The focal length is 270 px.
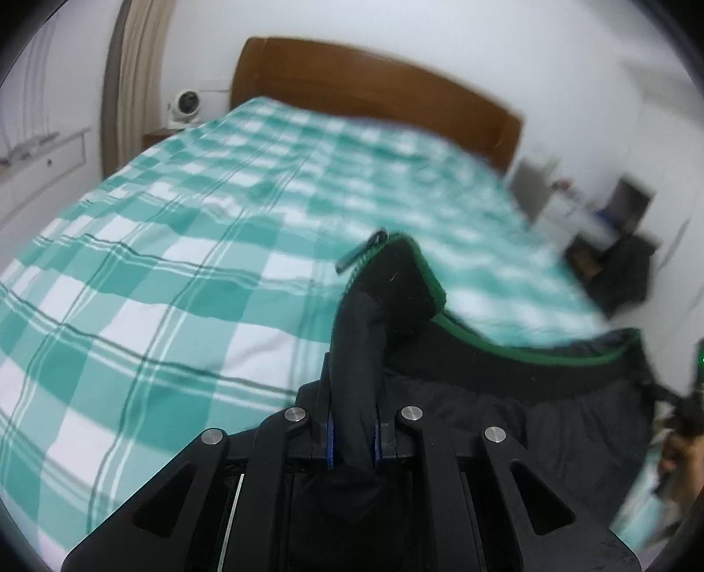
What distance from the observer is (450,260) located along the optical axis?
1.959 feet

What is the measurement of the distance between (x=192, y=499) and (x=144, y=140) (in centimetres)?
211.5

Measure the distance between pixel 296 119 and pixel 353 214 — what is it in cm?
80.9

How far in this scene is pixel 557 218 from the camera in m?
1.35

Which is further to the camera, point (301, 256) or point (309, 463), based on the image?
point (301, 256)

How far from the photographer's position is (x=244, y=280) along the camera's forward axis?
0.37 metres

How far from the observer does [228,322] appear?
31.0 centimetres

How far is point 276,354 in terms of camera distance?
0.30m

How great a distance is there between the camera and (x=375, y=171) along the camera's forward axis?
0.95 metres

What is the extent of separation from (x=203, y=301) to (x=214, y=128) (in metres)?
1.01

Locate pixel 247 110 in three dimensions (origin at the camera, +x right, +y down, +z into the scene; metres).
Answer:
(-0.492, -0.874, 1.019)

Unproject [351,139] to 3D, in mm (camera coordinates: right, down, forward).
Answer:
(5, -696, 1099)

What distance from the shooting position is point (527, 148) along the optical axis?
4.445ft

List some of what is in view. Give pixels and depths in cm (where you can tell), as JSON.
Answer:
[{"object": "bed", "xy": [154, 247], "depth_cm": 35.7}, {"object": "small white fan", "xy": [186, 106], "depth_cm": 121.4}, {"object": "dark jacket", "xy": [550, 422]}]

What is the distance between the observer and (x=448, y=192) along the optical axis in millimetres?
1001

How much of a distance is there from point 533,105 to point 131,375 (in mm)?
2100

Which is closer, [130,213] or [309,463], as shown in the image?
[309,463]

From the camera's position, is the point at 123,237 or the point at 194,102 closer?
the point at 123,237
